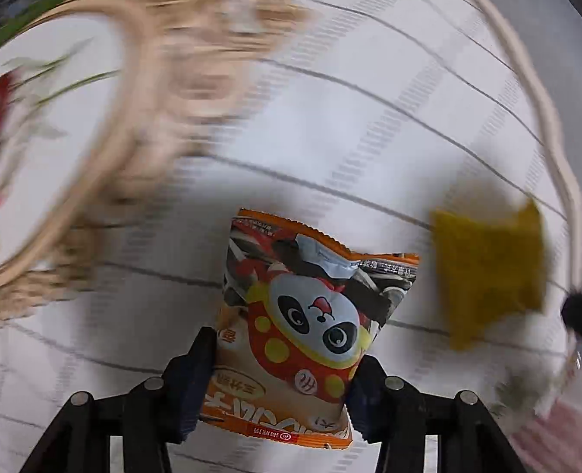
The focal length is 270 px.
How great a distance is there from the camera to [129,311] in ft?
0.410

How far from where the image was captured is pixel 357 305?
0.279 ft

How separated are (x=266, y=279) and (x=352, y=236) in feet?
0.211

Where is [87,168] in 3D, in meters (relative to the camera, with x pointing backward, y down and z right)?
(-0.106, -0.039, -0.105)

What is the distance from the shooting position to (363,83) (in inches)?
5.01

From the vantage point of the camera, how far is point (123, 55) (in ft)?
0.323

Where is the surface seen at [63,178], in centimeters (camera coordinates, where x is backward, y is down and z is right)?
(-10.1, -3.5, -12.1)

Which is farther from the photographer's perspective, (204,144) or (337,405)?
(204,144)

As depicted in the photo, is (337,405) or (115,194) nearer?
(337,405)

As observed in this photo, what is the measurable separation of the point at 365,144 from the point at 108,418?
16.3cm

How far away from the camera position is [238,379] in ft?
0.286

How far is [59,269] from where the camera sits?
10.9 centimetres

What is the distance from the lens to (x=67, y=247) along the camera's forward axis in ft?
0.359

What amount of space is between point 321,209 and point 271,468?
0.177 m

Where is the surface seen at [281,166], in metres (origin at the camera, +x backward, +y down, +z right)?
(-0.126, -0.034, -0.004)

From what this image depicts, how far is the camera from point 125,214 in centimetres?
11.9

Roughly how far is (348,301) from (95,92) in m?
0.162

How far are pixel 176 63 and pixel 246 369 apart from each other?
5.96 inches

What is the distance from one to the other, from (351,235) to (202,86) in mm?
110

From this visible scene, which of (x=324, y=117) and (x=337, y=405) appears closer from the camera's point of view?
(x=337, y=405)

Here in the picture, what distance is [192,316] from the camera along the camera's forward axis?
0.435ft
